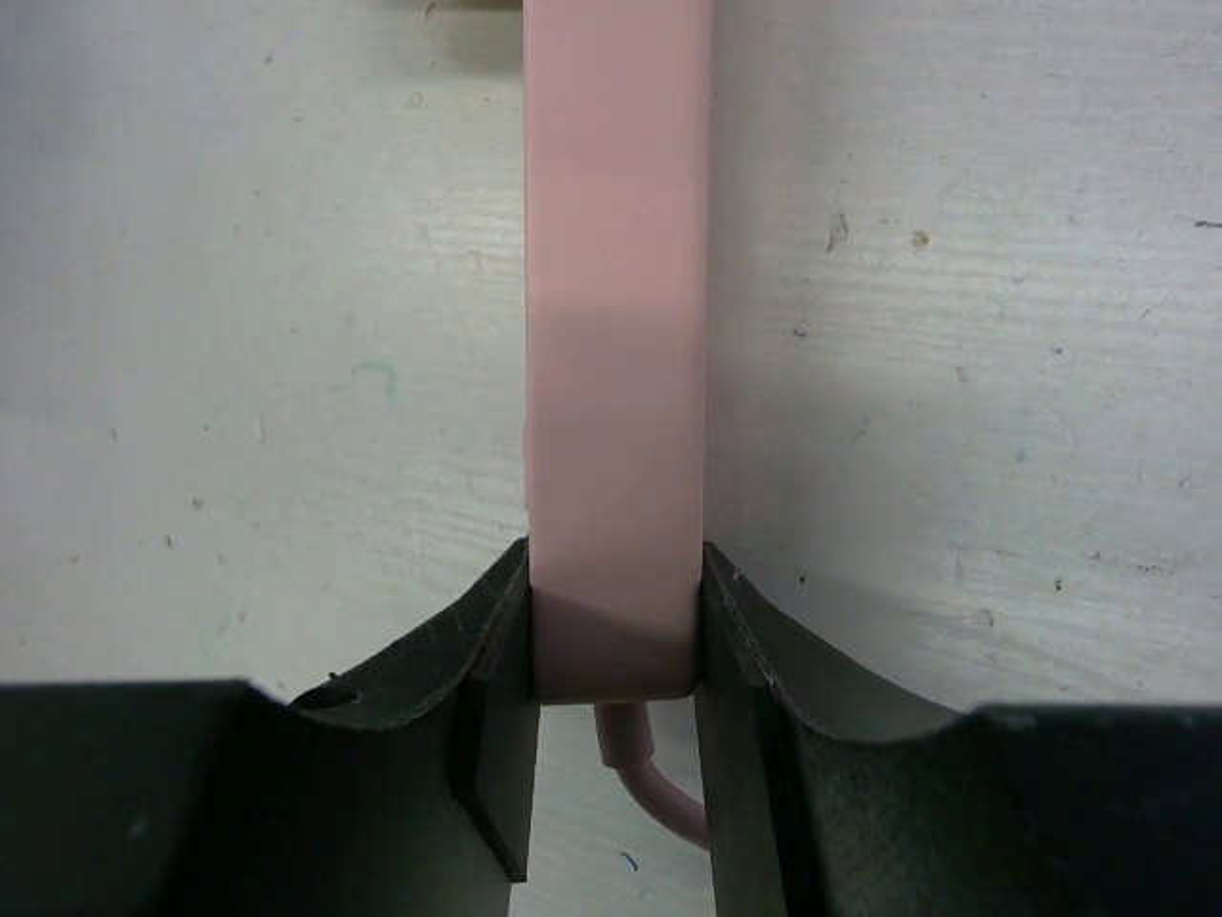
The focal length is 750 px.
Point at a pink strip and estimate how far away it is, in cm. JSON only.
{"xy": [617, 67], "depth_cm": 10.8}
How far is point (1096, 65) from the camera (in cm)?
12.6
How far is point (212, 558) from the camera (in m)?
0.196
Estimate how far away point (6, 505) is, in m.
0.217
